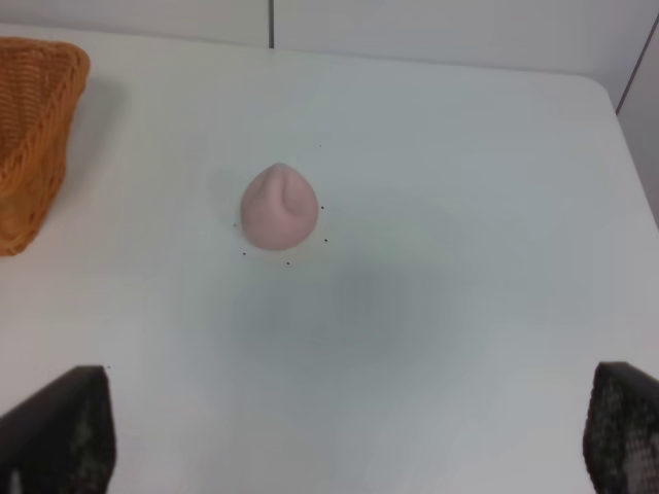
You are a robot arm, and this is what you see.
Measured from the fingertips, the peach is 363 millimetres away.
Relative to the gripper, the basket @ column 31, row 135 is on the left.
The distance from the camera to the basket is 450 millimetres.
